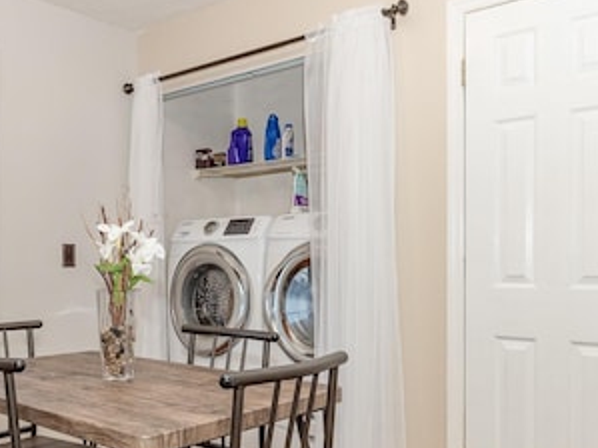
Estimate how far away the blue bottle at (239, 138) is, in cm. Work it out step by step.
Opposite edges: (240, 117), (240, 164)
True span ~ 28.3 cm
Span in the image = 164 - 117 = 47 px
Focal length ~ 660 px
Depth = focal length * true span / span in the image = 660 * 28.3 / 47 = 397.4 cm
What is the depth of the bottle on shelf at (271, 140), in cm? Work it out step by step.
Opposite edges: (274, 112), (271, 160)
True span ~ 27.9 cm
Span in the image = sqrt((274 - 271)**2 + (160 - 112)**2) = 48 px
Depth = focal length * true span / span in the image = 660 * 27.9 / 48 = 383.6 cm
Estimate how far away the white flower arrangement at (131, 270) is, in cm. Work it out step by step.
Opposite edges: (106, 210), (113, 322)
True span ~ 35.9 cm
Span in the image = sqrt((113 - 106)**2 + (322 - 210)**2) = 112 px
Depth = focal length * true span / span in the image = 660 * 35.9 / 112 = 211.6 cm
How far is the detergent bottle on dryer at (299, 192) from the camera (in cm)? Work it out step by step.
Opposite edges: (299, 168), (301, 211)
True span ~ 23.2 cm
Span in the image = sqrt((301 - 299)**2 + (211 - 168)**2) = 43 px
Depth = focal length * true span / span in the image = 660 * 23.2 / 43 = 356.1 cm
